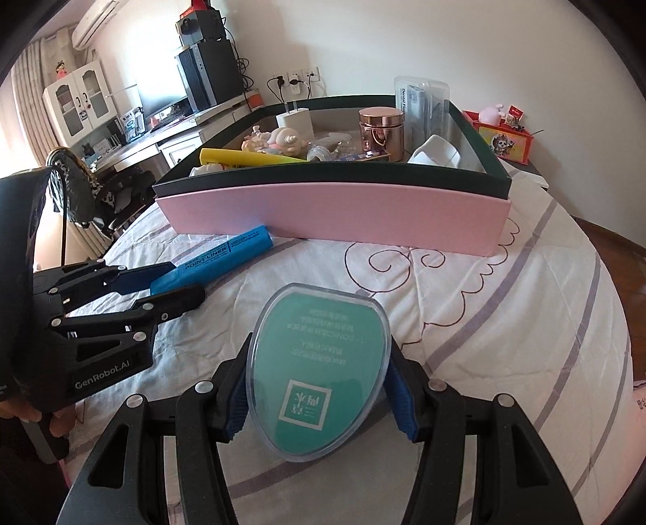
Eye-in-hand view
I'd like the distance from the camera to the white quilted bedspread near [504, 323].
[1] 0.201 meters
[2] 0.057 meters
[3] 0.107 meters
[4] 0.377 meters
3
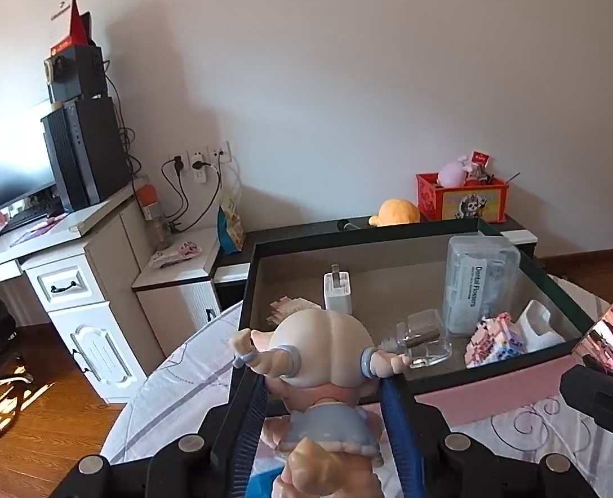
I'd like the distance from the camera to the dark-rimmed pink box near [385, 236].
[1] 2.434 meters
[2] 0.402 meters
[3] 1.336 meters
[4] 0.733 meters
2
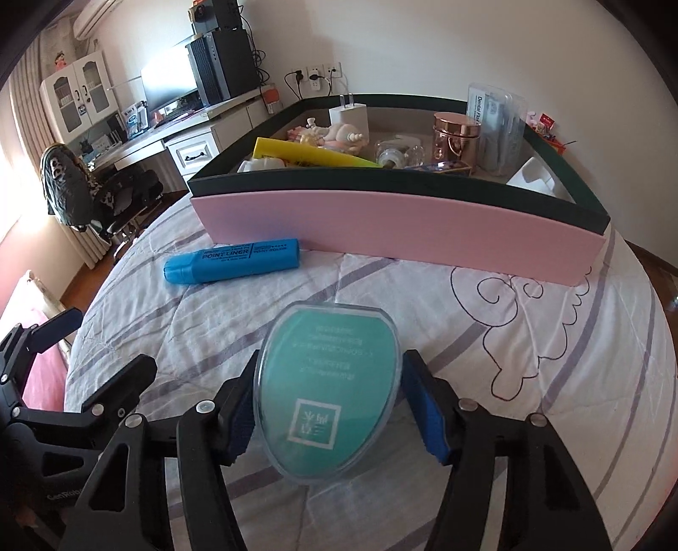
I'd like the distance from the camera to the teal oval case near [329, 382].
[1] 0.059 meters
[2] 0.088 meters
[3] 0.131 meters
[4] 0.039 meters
2
